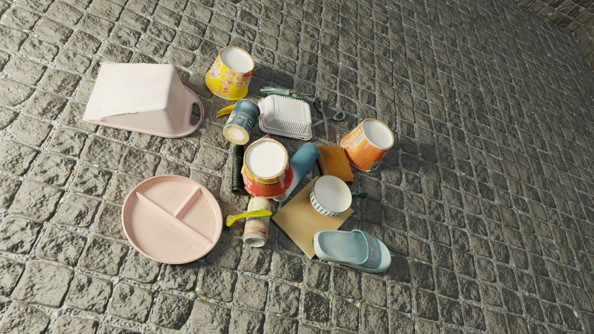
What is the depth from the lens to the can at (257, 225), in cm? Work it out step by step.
Opposite edges: (261, 197), (253, 247)
True size across the view ≈ 12.6 cm
Size in pixels = √((261 − 253)² + (247 − 197)²) = 51 px
Focal length ≈ 430 px
Distance = focal length × true size ÷ size in pixels = 430 × 12.6 ÷ 51 = 106.2 cm
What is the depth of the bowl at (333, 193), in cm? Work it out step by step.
Opposite edges: (309, 195), (351, 195)
True size across the view ≈ 11.6 cm
Size in pixels = 351 − 309 = 42 px
Distance = focal length × true size ÷ size in pixels = 430 × 11.6 ÷ 42 = 118.8 cm
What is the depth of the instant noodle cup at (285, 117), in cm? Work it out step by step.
Opposite edges: (258, 121), (311, 120)
True size across the view ≈ 16.4 cm
Size in pixels = √((311 − 258)² + (121 − 120)²) = 53 px
Distance = focal length × true size ÷ size in pixels = 430 × 16.4 ÷ 53 = 133.1 cm
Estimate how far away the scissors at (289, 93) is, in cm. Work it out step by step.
Opposite edges: (260, 88), (310, 96)
True size across the view ≈ 15.9 cm
Size in pixels = √((310 − 260)² + (96 − 88)²) = 51 px
Distance = focal length × true size ÷ size in pixels = 430 × 15.9 ÷ 51 = 134.1 cm
